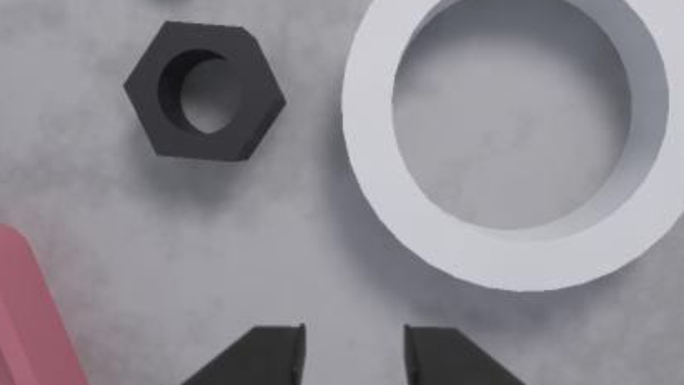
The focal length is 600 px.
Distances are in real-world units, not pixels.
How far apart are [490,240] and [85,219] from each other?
129mm

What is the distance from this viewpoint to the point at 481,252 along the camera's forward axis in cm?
16.7

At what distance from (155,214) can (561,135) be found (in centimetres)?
13.2

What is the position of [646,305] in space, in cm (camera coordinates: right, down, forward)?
(9.7, 3.6, 19.0)

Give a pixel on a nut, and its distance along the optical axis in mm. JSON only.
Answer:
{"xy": [170, 75], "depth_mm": 179}

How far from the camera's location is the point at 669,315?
0.622 feet

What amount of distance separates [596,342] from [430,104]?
0.305 feet

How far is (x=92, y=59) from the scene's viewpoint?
19.3 centimetres

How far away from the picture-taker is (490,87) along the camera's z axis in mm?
187

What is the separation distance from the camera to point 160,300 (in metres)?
0.20

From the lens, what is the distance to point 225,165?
19.4 centimetres

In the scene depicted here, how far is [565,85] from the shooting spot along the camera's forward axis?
0.609ft

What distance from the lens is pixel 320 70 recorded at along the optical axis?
0.622 feet

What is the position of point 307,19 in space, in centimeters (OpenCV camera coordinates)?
(-1.1, -5.5, 18.9)
